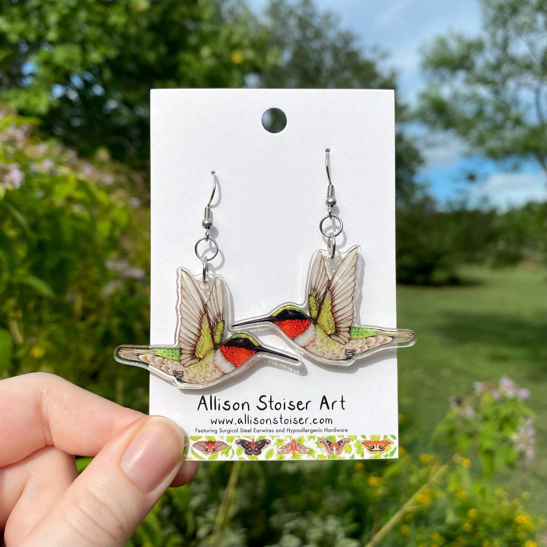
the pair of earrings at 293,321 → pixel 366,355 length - 21 millimeters.
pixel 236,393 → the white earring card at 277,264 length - 36 millimeters.
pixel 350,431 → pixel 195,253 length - 64 millimeters.
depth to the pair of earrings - 169 millimeters.
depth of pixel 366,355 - 169 millimeters.
